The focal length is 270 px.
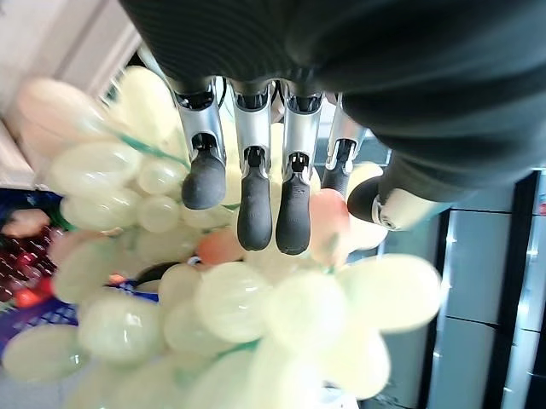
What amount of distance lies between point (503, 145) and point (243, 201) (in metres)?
0.089

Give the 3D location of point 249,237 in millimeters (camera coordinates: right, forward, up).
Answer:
(-12, 113, -7)

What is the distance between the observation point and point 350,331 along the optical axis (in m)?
0.094

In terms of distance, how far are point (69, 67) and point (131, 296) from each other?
0.413m

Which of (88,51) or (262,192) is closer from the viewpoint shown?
(262,192)

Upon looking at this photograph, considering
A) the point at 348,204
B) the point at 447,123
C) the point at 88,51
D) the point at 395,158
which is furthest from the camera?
the point at 88,51

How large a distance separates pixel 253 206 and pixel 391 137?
62mm

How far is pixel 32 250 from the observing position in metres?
0.586

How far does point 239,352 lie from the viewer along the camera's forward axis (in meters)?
0.094

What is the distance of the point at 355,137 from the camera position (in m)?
0.128

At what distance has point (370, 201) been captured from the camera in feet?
0.336

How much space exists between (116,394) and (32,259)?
2.241 ft

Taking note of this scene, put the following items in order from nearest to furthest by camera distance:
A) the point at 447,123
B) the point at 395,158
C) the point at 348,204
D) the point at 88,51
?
1. the point at 447,123
2. the point at 395,158
3. the point at 348,204
4. the point at 88,51

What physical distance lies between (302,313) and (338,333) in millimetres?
14

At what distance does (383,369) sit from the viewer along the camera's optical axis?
0.098 m

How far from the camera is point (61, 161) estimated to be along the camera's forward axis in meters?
0.118

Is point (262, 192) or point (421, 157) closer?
point (421, 157)

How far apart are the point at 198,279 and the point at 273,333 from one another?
43 millimetres

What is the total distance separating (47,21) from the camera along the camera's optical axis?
37.1 cm

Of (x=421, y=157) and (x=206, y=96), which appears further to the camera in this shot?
(x=206, y=96)

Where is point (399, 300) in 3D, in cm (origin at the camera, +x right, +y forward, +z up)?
(4.3, 9.4, -2.8)

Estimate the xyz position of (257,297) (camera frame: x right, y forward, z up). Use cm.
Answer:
(-0.8, 9.7, -2.8)

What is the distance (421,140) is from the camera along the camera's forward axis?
0.069 metres
